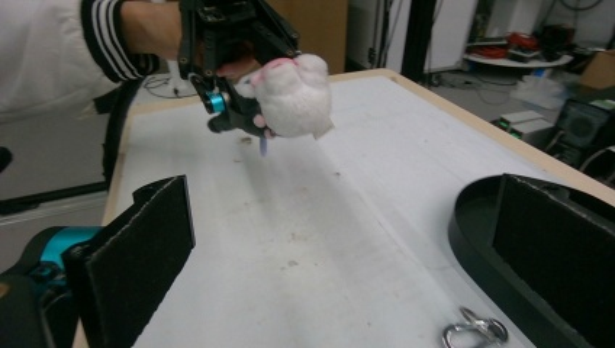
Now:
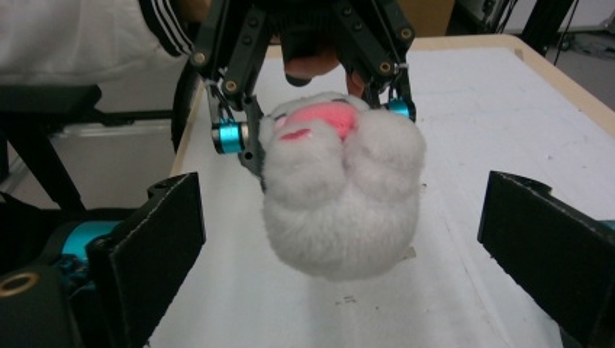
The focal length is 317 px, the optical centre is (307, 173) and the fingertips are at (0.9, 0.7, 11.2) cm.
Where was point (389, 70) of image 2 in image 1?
[292, 54]
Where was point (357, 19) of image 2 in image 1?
[267, 30]
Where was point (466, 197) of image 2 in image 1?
[371, 177]
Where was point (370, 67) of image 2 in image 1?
[281, 54]
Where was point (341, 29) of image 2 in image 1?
[258, 37]
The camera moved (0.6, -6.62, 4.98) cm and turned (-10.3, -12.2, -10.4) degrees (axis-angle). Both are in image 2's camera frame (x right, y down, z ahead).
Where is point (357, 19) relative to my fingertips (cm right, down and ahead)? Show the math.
In image 1: (267, 30)
Lens distortion: small
Corrected for the turn = (267, 30) rotated by (10.3, 12.2, 10.4) degrees = (369, -46)
Disparity in y = -46 - 19 = -65 px
Pixels from centre = -46 - 173 = -219 px
Depth = (focal length * move down - pixels from centre * move ahead) / disparity = (317 * (-6.62) - (-219) * 4.98) / (-65) = (-2098.54 - (-1090.62)) / (-65) = -1007.92 / (-65) = 15.5 cm
Right of the camera = (x - centre x) * depth / focal length = (357 - 307) * 15.5 / 317 = 2.4 cm
Down from the camera = (y - centre y) * depth / focal length = (19 - 173) * 15.5 / 317 = -7.5 cm
Offset = (right, down, depth) - fingertips = (2.4, -7.5, 15.5) - (0.9, 0.7, 11.2) = (1.5, -8.2, 4.3) cm
Between the fingers? no
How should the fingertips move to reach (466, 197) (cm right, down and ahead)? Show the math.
In image 1: (371, 177)
Lens distortion: small
Corrected for the turn = (371, 177) rotated by (10.3, 12.2, 10.4) degrees = (450, 137)
Disparity in y = 137 - 197 = -60 px
Pixels from centre = 137 - 173 = -36 px
Depth = (focal length * move down - pixels from centre * move ahead) / disparity = (317 * (-6.62) - (-36) * 4.98) / (-60) = (-2098.54 - (-179.28)) / (-60) = -1919.26 / (-60) = 32.0 cm
Right of the camera ~ 16.2 cm
Down from the camera ~ 2.5 cm
Offset = (right, down, depth) - fingertips = (16.2, 2.5, 32.0) - (0.9, 0.7, 11.2) = (15.3, 1.8, 20.8) cm
Between the fingers? no
